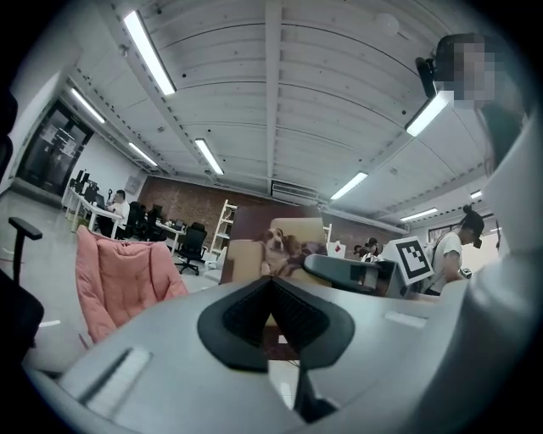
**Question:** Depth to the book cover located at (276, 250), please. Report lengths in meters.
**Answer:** 0.18

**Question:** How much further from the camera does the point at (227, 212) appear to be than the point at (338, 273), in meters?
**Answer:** 3.73

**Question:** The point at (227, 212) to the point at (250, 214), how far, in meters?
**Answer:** 3.88

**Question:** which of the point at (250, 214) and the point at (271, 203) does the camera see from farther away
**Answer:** point at (271, 203)

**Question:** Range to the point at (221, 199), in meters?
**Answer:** 4.30

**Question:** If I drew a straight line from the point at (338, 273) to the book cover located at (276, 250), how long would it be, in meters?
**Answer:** 0.09

